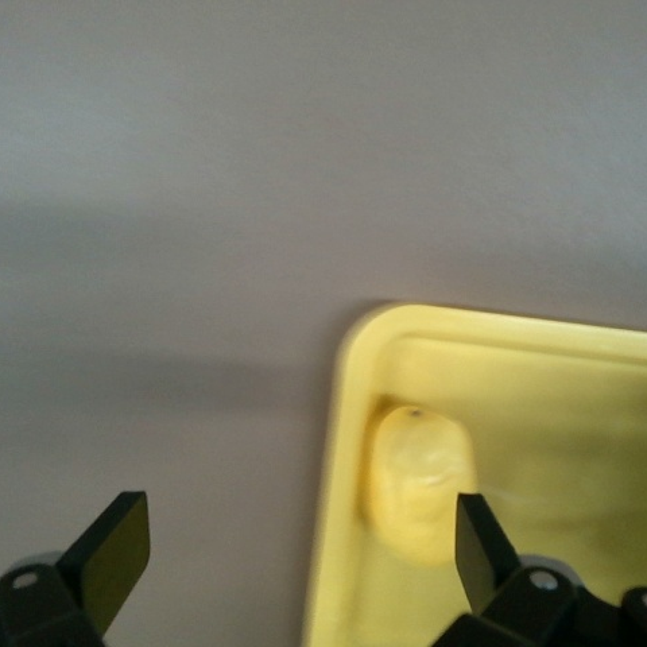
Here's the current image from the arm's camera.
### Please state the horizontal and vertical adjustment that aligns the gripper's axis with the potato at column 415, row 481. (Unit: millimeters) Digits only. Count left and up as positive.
(-49, -21)

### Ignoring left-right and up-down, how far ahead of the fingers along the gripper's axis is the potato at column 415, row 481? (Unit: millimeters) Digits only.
91

